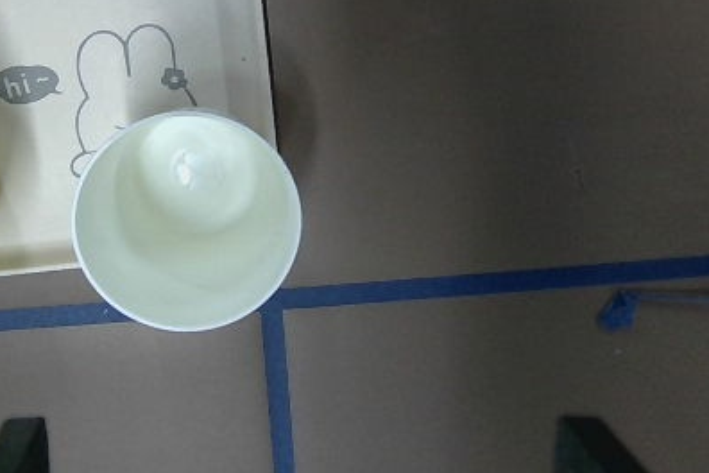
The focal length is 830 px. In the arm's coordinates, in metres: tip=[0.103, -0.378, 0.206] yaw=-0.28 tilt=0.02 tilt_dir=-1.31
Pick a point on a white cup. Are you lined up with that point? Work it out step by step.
White cup: at (187, 205)
Where the gripper would land: (280, 257)
Gap right in the picture: about -0.037 m
Gap up in the picture: about 0.002 m
Picture right, in the arm's axes = (cos(yaw), sin(yaw)) = (cos(-0.28), sin(-0.28)) = (0.961, -0.276)
Picture up, in the arm's axes = (-sin(yaw), cos(yaw)) = (0.276, 0.961)
Move = gap right * picture right + gap up * picture up = -0.037 * (0.961, -0.276) + 0.002 * (0.276, 0.961) = (-0.035, 0.012) m
New position = tip + move = (0.103, -0.378) + (-0.035, 0.012) = (0.068, -0.366) m
Length of the move = sqrt((-0.035)^2 + 0.012^2) = 0.037 m
Lined up (within 0.02 m)? 0.037 >= 0.02, so no
